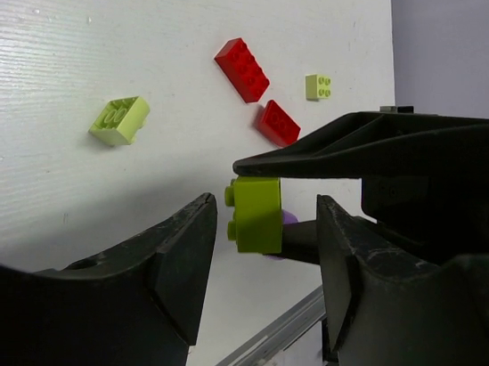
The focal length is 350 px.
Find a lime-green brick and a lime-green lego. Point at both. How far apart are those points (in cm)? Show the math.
Lime-green brick: pixel (317, 84), depth ~ 48.0 cm
Lime-green lego: pixel (121, 118), depth ~ 24.9 cm
Gap across the image ~ 18.3 cm
Depth gap = 48.0 - 24.9 = 23.1 cm
Distance = sqrt(gap across the image**2 + depth gap**2) = sqrt(18.3**2 + 23.1**2) = 29.5 cm
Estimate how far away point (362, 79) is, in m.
0.619
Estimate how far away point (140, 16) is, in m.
0.300
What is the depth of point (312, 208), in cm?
51.4
